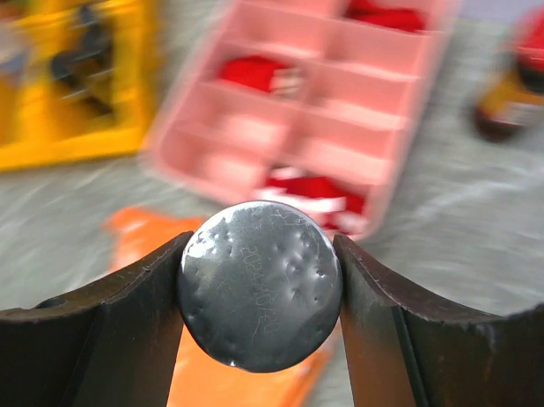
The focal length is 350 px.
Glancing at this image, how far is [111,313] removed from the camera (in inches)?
2.96

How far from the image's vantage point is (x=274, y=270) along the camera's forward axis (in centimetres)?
11.5

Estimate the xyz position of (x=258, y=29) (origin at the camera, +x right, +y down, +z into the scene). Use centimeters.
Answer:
(-1.7, -22.0, 43.2)

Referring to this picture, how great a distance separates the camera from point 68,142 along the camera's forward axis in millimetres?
417

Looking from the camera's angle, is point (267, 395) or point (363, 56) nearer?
point (267, 395)

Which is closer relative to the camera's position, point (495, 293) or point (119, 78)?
point (495, 293)

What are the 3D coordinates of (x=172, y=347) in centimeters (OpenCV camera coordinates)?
(-3.4, 4.9, 11.8)

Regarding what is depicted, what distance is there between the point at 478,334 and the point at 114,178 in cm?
46.5

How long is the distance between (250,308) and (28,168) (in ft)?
1.609

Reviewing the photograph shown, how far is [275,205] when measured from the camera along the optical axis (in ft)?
0.400

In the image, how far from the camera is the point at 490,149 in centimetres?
38.3

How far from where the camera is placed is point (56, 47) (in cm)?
43.8

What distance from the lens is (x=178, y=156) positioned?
402 mm

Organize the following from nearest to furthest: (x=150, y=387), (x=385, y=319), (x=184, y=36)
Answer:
(x=385, y=319) → (x=150, y=387) → (x=184, y=36)

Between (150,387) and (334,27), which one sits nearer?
(150,387)

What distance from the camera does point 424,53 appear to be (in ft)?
1.158

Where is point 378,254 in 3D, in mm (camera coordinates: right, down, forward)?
(114, 55, 370)

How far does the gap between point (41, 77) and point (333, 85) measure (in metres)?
0.349

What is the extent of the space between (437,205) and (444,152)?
0.064 meters

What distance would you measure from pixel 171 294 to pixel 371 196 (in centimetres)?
24.8

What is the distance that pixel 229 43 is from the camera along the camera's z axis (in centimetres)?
40.4

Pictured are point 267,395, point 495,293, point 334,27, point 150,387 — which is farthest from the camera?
point 334,27

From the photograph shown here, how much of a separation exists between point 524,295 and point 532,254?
0.142 feet
